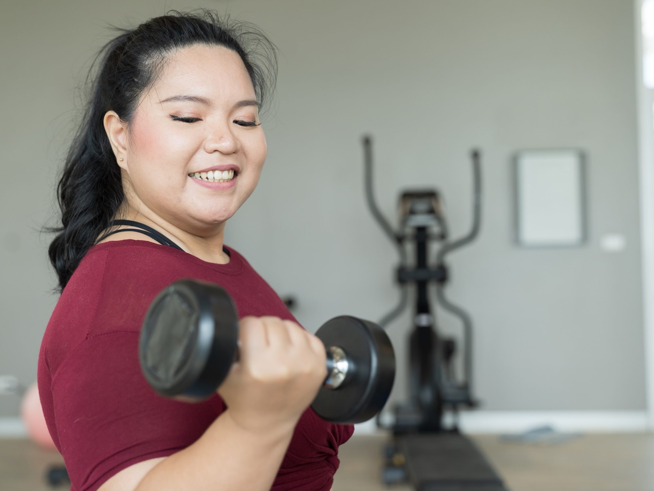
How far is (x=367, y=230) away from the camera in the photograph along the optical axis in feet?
12.5

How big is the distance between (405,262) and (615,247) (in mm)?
1339

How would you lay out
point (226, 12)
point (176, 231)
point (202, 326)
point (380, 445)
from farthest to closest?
point (380, 445)
point (226, 12)
point (176, 231)
point (202, 326)

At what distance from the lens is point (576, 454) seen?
3.20 meters

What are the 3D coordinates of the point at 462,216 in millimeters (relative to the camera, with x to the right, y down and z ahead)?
(854, -183, 3791)

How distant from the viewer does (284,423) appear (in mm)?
458

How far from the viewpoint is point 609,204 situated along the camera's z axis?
3.72 m

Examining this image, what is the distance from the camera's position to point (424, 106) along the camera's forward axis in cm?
380

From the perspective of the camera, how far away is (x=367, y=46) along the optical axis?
150 inches

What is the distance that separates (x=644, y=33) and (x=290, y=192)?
7.98 feet

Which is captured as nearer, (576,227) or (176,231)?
(176,231)

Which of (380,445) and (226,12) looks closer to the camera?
(226,12)

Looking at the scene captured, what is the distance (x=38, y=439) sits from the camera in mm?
2771

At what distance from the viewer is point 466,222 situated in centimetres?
379

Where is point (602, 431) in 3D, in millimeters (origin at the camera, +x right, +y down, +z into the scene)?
(1669, 1126, 3657)

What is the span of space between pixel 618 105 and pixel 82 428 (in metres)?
3.93

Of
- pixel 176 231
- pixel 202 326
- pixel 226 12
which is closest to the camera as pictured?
pixel 202 326

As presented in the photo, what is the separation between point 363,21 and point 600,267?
213 centimetres

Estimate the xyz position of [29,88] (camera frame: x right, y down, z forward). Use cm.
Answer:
(-193, -102, 392)

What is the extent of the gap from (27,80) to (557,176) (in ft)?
11.3

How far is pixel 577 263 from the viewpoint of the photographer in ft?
12.2

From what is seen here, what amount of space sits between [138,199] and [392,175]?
10.4ft
